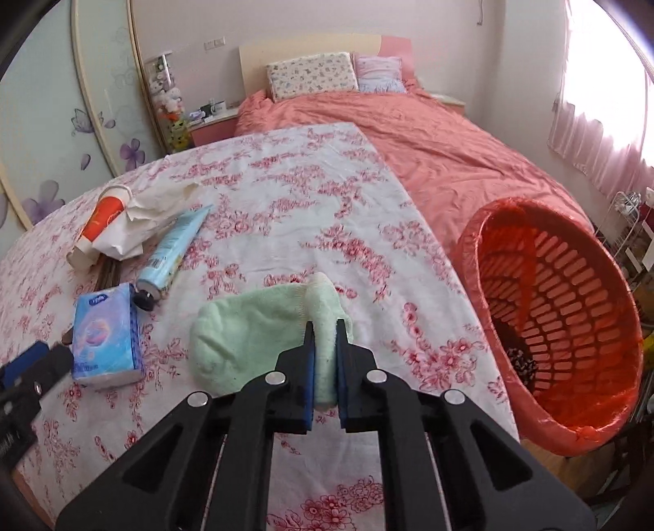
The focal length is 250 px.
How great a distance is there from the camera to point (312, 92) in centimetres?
154.5

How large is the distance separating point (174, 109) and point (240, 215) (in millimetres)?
2099

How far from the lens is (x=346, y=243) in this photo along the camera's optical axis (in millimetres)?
181

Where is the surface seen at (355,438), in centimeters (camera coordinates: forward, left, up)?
(9.8, -1.4, -8.0)

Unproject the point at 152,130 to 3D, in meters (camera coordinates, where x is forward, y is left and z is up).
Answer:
(1.564, 1.513, 1.186)

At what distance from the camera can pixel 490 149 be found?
36.57 inches

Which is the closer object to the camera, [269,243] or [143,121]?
[269,243]

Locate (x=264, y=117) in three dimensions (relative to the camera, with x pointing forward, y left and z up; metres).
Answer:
(1.240, 0.357, 0.861)

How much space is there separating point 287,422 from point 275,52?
2.219 m

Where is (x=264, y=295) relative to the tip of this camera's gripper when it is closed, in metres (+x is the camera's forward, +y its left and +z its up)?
(0.015, 0.037, 0.019)

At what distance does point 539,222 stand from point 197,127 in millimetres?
2035

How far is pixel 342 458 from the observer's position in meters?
0.091

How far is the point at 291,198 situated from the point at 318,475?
210mm

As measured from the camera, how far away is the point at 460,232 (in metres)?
0.535

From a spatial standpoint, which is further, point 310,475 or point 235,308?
point 235,308

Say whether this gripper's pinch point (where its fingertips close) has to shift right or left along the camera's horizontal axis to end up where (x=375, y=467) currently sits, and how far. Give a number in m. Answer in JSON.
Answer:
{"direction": "right", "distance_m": 0.022}

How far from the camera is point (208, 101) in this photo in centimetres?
163.3

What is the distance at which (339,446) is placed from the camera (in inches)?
3.76

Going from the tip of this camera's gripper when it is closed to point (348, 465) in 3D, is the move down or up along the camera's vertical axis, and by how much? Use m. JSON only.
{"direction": "down", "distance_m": 0.055}

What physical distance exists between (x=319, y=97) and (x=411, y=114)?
2.202 ft

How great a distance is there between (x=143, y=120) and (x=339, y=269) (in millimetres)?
2293

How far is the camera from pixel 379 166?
25.8 cm

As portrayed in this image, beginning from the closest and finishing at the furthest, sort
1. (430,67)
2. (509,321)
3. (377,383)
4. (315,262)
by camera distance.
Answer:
(377,383), (315,262), (509,321), (430,67)

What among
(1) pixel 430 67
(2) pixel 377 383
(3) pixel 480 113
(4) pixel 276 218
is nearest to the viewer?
(2) pixel 377 383

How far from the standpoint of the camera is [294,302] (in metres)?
0.142

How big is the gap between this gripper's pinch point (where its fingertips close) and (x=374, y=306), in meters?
0.035

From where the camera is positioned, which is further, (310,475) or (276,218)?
(276,218)
